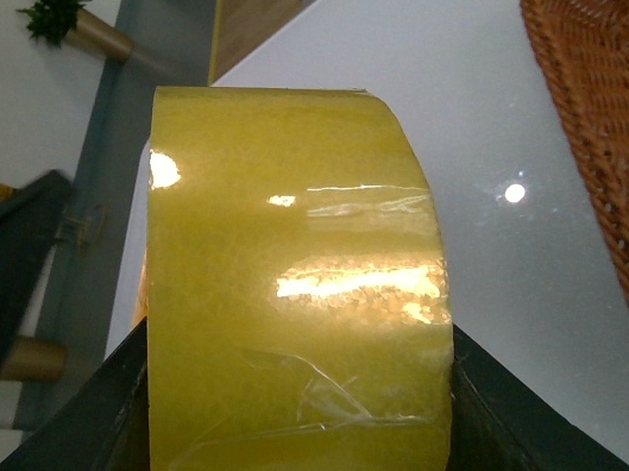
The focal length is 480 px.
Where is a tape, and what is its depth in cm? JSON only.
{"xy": [301, 305], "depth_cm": 7.4}
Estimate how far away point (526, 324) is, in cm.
32.4
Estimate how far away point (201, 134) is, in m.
0.084
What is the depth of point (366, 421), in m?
0.073
